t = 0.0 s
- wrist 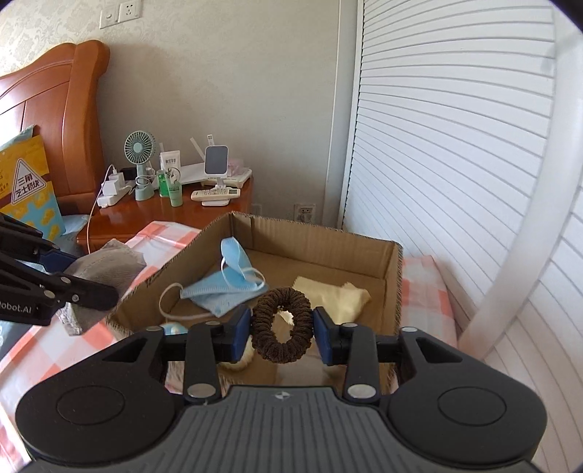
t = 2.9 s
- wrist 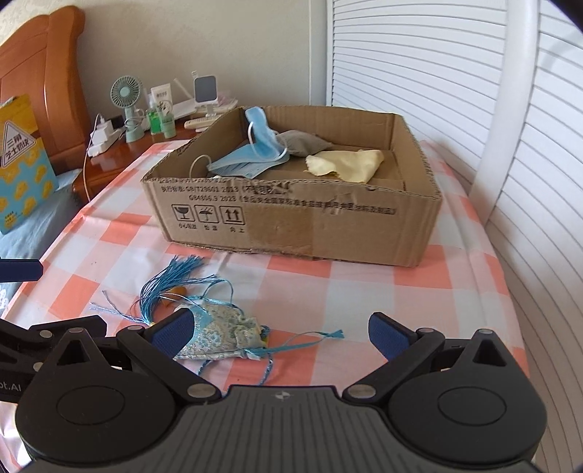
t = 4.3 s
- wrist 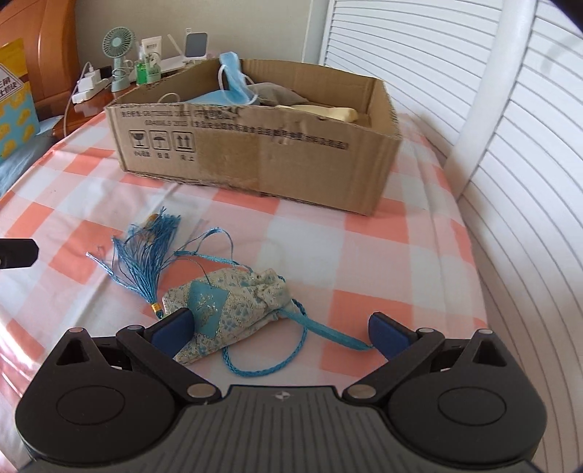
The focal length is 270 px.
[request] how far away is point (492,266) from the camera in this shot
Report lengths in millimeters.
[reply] 259 mm
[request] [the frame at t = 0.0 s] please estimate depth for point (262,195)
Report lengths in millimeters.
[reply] 1028 mm
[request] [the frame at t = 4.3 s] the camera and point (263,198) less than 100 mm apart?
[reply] No
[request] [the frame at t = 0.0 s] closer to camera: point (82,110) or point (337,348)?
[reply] Point (337,348)
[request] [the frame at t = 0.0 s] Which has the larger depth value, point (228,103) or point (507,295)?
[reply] Point (228,103)
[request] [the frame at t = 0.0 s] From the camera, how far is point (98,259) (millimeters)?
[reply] 166 mm
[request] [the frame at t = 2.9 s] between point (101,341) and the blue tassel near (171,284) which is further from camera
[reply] The blue tassel near (171,284)
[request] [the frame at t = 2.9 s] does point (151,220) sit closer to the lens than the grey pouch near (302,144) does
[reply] Yes
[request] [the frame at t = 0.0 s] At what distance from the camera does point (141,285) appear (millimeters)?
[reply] 257 mm
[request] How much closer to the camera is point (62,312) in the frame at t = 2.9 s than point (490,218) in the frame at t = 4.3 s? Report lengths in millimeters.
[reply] 50 mm
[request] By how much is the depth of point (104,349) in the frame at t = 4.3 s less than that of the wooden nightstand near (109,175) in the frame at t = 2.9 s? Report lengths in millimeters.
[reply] 485 mm
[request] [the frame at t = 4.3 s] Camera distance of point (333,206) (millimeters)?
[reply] 218 mm
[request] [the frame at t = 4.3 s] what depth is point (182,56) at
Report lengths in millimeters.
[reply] 692 mm
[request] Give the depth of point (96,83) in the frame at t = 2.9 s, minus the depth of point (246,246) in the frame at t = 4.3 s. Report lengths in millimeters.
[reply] 486 mm
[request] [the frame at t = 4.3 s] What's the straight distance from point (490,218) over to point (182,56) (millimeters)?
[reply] 947 mm
